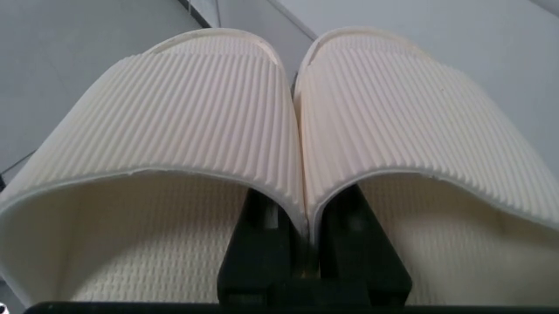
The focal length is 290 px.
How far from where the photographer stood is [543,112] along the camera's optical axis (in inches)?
13.40

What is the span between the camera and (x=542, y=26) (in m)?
0.421

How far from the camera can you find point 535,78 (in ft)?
1.211

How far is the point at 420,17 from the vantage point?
417mm

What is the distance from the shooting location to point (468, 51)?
1.272 ft

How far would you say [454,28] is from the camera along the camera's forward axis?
1.341ft

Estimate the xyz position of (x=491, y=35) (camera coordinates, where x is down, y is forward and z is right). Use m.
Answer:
(-0.174, 0.407, 0.313)

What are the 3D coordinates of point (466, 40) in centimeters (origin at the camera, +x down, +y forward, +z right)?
(-16.2, 39.7, 27.0)

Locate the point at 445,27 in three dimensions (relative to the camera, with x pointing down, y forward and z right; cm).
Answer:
(-18.6, 40.8, 24.6)

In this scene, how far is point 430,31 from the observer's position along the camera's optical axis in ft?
1.321

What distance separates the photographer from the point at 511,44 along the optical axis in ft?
1.310

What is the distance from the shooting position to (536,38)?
0.410 meters
